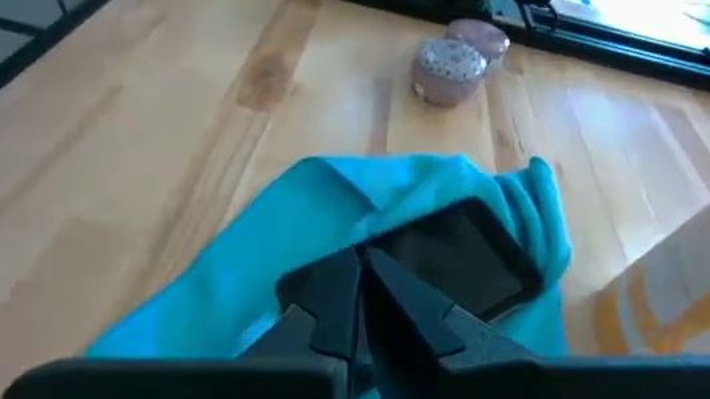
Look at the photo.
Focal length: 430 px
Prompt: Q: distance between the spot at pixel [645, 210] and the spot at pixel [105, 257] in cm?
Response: Straight line: 40.5 cm.

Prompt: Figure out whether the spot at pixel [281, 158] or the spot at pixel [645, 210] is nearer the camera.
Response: The nearer one is the spot at pixel [281, 158].

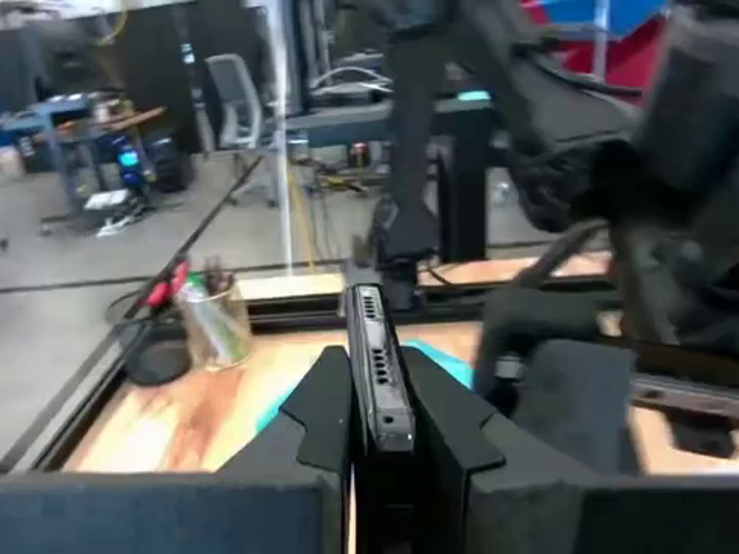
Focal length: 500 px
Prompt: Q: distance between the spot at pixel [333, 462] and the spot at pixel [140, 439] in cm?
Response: Straight line: 54.2 cm.

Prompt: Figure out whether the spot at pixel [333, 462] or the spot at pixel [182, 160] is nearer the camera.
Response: The nearer one is the spot at pixel [333, 462].

